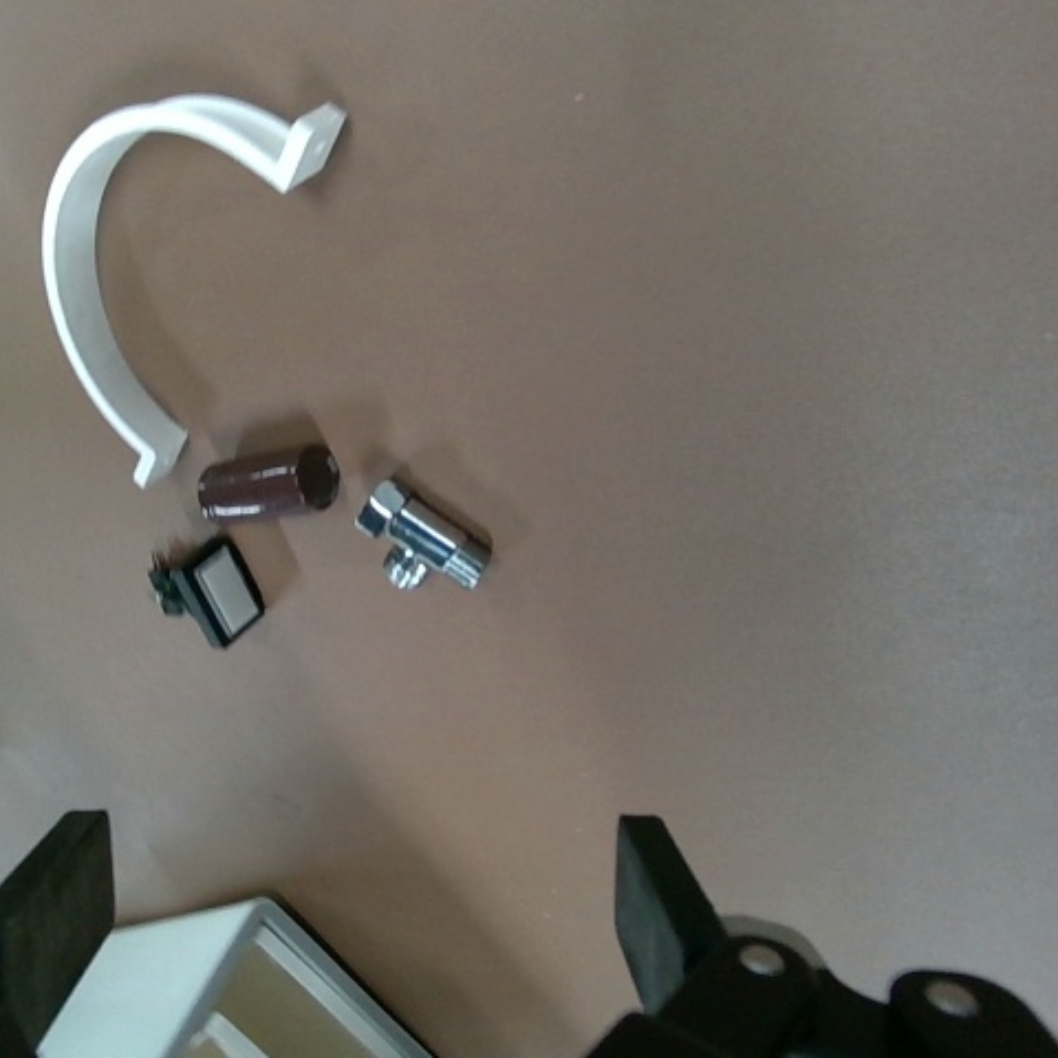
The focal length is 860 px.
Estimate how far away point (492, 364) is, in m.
0.325
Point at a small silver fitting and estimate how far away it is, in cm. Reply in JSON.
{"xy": [426, 541], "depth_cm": 36.2}
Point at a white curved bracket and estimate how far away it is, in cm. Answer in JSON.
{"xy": [285, 153], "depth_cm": 28.8}
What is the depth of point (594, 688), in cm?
38.9
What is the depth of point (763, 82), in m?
0.242
